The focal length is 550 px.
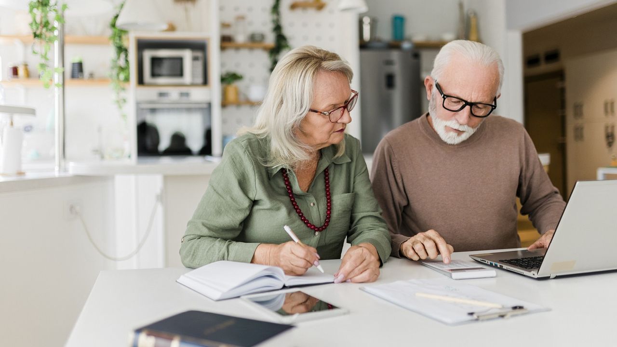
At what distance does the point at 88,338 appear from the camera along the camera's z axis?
0.89 metres

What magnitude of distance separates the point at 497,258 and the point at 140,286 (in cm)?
89

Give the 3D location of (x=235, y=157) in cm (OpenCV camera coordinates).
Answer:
(-20, -4, 150)

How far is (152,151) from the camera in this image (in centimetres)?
505

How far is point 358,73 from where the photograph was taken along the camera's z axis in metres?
5.45

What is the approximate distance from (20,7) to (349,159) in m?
1.93

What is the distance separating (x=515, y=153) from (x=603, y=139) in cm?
598

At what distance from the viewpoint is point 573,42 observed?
7750 mm

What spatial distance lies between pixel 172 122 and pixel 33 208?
3.01 m

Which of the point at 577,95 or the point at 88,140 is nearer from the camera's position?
the point at 88,140

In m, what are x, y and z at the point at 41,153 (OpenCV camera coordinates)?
(-2.54, -0.19, 5.26)

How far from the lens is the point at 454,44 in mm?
1792

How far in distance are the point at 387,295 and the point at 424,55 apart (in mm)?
5361

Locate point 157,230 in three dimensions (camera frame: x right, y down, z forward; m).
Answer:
(-1.24, 0.47, 4.55)

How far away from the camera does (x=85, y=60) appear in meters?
5.46

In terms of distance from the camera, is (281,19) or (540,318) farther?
(281,19)

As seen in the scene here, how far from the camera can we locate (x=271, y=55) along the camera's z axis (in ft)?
17.9

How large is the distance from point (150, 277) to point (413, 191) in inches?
37.9

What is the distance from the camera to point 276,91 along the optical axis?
1.57 meters

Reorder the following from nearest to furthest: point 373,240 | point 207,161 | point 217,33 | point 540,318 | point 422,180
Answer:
point 540,318
point 373,240
point 422,180
point 207,161
point 217,33

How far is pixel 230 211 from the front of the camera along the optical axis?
1.46m

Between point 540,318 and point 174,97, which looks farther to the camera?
point 174,97

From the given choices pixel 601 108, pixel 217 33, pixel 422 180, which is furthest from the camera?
pixel 601 108
